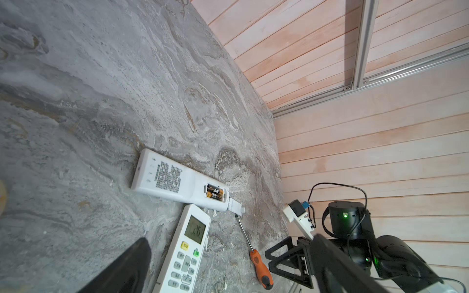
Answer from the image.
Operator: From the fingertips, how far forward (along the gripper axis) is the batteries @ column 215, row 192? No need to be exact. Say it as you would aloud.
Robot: seven inches
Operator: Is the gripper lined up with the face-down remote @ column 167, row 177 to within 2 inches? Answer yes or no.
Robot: no
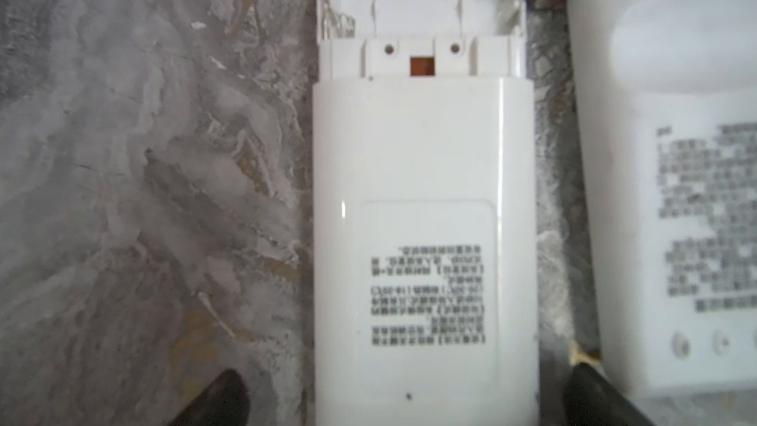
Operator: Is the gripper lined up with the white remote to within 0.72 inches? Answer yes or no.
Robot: no
